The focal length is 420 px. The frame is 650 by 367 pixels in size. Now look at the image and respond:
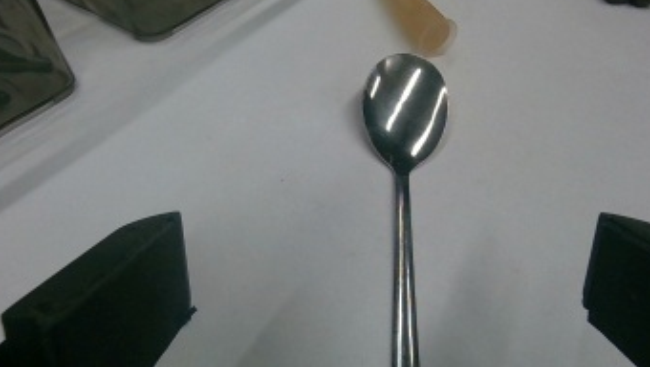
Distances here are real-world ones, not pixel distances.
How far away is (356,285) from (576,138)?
0.126 m

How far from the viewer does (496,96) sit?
19.7 centimetres

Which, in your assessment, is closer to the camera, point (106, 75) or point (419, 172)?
point (419, 172)

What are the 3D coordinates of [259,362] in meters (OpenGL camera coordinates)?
(-0.019, -0.051, -0.118)

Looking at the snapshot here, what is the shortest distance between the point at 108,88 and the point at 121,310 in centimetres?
14.8

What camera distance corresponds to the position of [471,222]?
0.496 ft

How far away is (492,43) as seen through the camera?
225mm

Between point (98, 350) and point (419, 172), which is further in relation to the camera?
point (419, 172)

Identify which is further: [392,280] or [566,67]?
[566,67]

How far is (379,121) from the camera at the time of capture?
169mm

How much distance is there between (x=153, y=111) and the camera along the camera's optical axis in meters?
0.178

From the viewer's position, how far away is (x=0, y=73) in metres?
0.157

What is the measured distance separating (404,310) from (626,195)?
0.110 m

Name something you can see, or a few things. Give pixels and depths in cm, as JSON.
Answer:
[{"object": "spoon", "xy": [406, 113], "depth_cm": 17.0}]

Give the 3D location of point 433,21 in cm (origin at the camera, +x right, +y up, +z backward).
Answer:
(5.3, 8.0, -20.5)

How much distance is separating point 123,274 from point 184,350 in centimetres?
6.4

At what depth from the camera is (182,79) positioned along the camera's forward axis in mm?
192

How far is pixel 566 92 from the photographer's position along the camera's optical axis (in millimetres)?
202
